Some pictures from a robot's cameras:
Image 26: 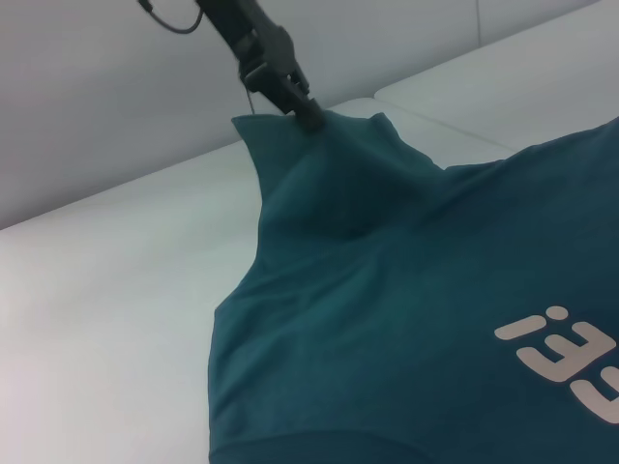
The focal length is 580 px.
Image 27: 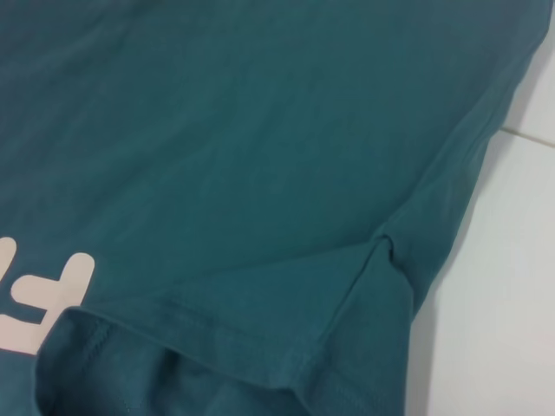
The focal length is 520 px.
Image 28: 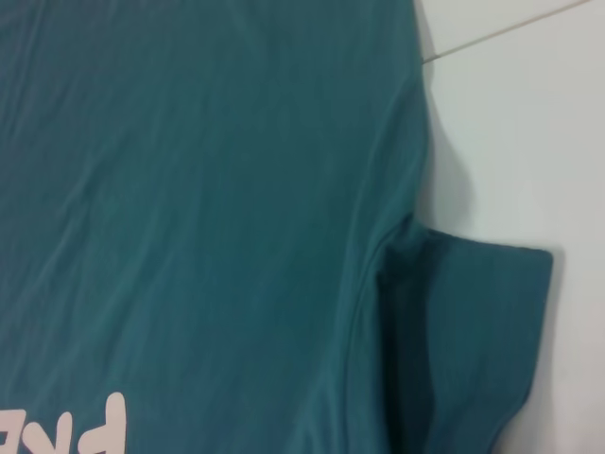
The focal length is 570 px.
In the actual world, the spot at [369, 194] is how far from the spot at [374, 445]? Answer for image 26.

roughly 24.8 cm

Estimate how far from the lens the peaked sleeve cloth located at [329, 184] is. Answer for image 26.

roughly 52.4 cm

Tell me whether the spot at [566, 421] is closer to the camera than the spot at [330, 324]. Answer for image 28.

yes

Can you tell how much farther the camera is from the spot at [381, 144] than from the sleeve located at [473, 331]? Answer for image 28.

roughly 6.2 cm

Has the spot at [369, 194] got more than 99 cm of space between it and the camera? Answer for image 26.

no

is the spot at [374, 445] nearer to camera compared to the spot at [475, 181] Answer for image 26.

yes

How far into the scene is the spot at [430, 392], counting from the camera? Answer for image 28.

roughly 22.9 cm

